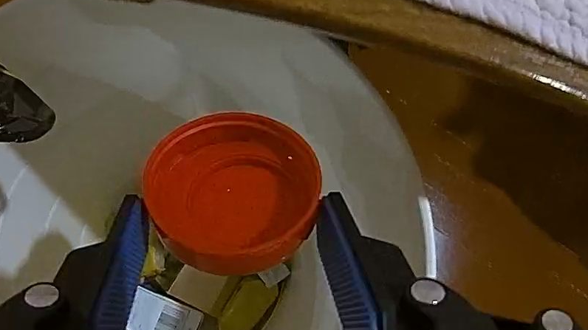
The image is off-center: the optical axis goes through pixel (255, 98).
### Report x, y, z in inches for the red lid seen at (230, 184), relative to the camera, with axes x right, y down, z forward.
(-0.1, 0.9, 5.0)

